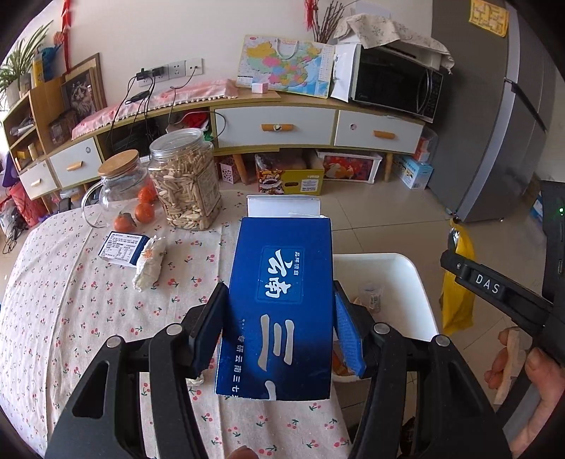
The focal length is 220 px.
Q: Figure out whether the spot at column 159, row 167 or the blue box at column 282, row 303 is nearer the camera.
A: The blue box at column 282, row 303
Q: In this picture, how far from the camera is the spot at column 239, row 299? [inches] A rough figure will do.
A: About 4 in
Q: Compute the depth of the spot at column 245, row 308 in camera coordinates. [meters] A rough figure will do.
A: About 0.10 m
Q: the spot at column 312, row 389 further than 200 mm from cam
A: No
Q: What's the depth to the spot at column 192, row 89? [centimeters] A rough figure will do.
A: About 67 cm
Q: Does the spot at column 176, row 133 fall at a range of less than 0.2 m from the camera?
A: No
